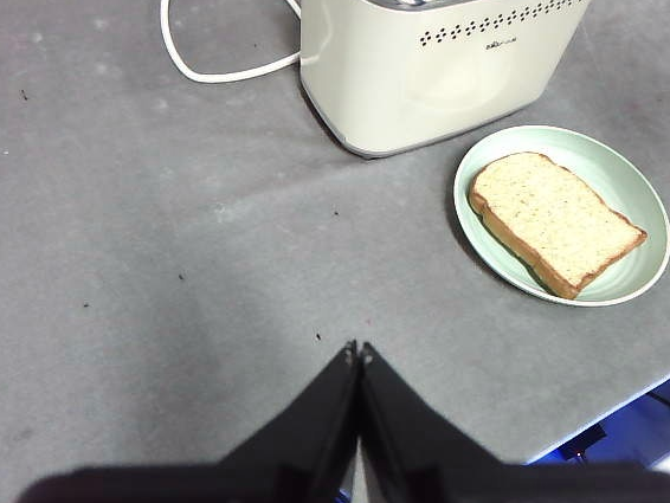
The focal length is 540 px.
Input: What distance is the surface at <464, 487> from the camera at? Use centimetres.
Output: Its depth is about 5.4 cm.
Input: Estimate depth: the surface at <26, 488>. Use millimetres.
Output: Around 366 mm.
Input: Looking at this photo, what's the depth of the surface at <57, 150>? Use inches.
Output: Maybe 20.0 in.
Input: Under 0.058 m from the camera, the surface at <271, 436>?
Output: No.
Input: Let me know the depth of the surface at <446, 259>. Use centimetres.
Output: Its depth is about 47.5 cm.
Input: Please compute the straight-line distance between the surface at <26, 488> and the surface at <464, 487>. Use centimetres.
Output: ~40.3 cm
